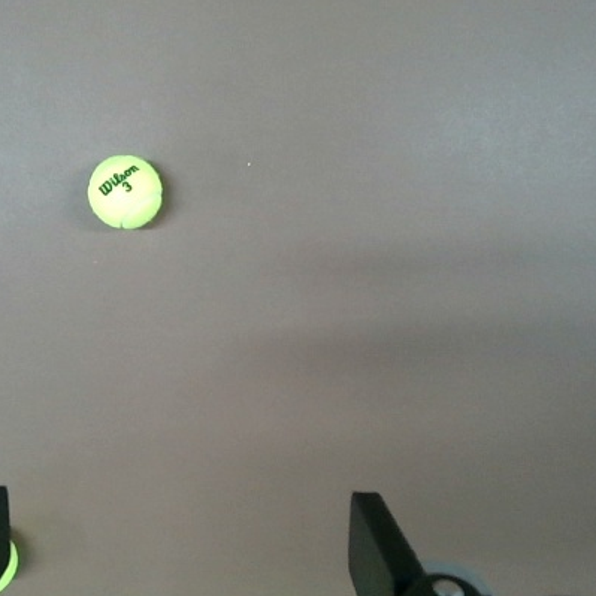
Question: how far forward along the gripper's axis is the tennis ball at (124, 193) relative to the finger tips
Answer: approx. 14.4in

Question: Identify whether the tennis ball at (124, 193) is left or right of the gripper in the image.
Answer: left

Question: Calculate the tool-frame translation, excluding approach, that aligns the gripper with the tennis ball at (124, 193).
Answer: left by 2.9in, then up by 5.1in

